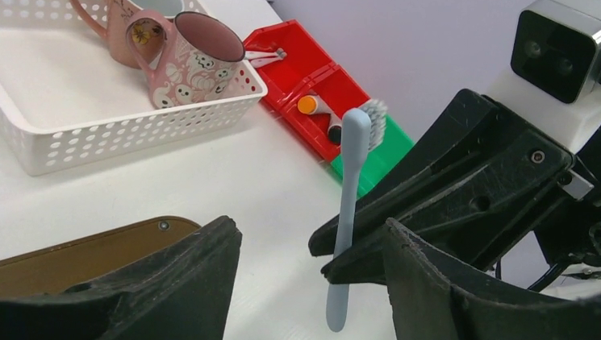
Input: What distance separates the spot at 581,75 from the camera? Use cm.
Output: around 15.2 cm
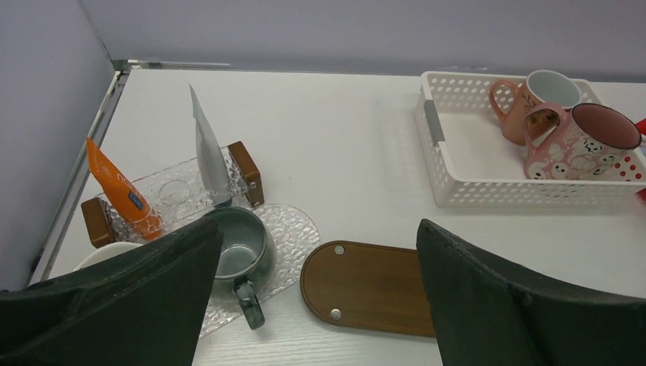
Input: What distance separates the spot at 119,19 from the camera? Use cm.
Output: around 54.7 cm
